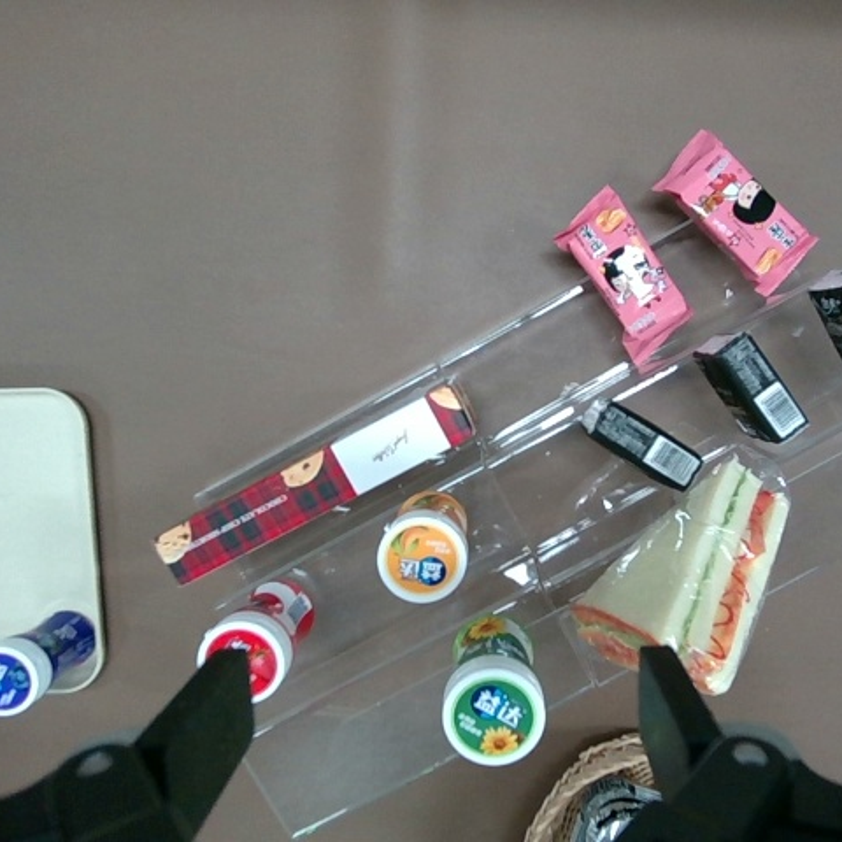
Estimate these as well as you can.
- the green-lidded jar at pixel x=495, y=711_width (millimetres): 52
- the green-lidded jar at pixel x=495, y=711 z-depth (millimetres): 355
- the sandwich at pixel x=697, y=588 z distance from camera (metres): 0.352
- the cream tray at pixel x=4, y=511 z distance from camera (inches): 22.8
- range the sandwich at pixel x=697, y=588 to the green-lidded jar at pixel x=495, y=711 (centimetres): 12.4
